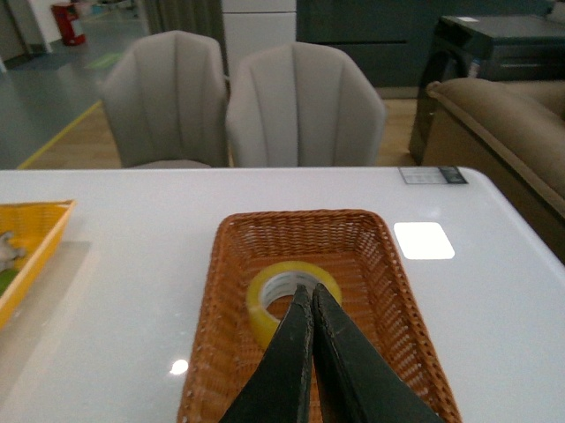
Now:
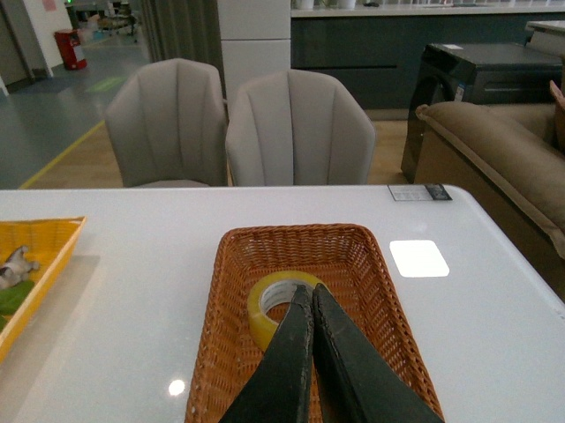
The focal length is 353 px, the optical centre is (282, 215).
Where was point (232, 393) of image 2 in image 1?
[230, 396]
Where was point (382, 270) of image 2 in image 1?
[395, 261]
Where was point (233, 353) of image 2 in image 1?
[231, 352]
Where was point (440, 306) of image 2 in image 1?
[455, 299]
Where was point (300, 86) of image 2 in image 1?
[306, 61]
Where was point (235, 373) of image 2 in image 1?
[233, 373]
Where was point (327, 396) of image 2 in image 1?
on the gripper
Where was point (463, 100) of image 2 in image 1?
[477, 76]
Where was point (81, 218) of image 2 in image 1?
[69, 202]
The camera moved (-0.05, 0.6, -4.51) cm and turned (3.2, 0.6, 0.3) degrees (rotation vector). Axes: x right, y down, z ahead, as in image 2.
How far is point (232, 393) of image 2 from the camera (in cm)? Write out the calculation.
Match in image 1: (230, 396)
Lens distortion: small
Without the rotation = (230, 396) rotated by (-3.2, -0.6, -0.3) degrees = (226, 422)
Disparity in y = 422 - 393 = 29 px
Pixels from centre = 422 - 215 = 207 px
Depth = (focal length * move down - pixels from centre * move ahead) / disparity = (353 * 0.6 - 207 * (-4.51)) / 29 = (211.8 - (-933.57)) / 29 = 1145.37 / 29 = 39.5 cm
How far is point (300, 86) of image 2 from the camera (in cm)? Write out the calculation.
Match in image 1: (306, 61)
Lens distortion: small
Without the rotation = (306, 61) rotated by (-3.2, -0.6, -0.3) degrees = (301, 84)
Disparity in y = 84 - 86 = -2 px, too small to triangulate
Estimated depth: about 105.7 cm
